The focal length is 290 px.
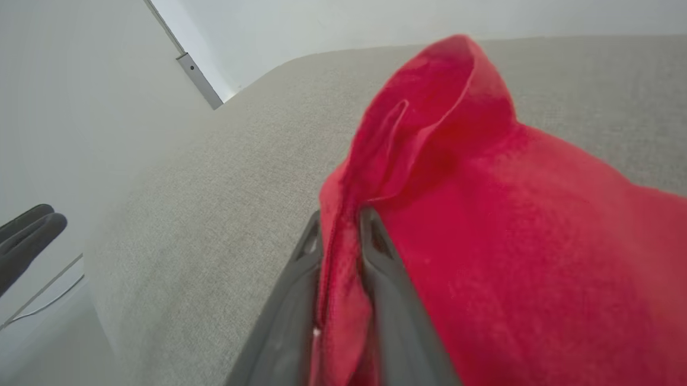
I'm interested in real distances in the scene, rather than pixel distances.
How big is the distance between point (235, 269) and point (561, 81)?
280 millimetres

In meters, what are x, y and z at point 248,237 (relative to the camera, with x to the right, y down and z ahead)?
(-0.076, 0.035, 0.234)

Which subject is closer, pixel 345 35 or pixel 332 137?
pixel 332 137

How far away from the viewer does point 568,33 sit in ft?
1.26

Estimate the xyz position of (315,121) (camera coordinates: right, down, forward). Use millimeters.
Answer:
(-30, -79, 328)

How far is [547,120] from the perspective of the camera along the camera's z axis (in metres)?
0.18

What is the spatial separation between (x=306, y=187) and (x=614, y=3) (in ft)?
1.44

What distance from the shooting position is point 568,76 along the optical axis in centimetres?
21.4

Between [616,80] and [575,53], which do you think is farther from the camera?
[575,53]

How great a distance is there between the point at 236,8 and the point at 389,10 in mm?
454

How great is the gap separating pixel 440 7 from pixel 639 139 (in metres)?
0.42

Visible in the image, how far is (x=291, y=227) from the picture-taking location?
21.8 centimetres

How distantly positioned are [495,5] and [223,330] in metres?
0.53

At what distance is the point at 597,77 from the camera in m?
0.20

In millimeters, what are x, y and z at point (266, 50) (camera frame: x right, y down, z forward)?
(-204, -381, 798)

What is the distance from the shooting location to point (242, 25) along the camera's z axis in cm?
79.3

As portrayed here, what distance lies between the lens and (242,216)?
25.7 centimetres

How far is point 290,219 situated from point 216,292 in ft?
0.24

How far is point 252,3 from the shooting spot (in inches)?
28.27

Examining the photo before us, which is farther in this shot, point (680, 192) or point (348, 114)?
point (348, 114)

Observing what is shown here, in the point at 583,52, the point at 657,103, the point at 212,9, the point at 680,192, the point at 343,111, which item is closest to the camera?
the point at 680,192

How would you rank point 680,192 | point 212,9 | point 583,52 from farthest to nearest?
point 212,9 → point 583,52 → point 680,192

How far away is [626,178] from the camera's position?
13.0cm
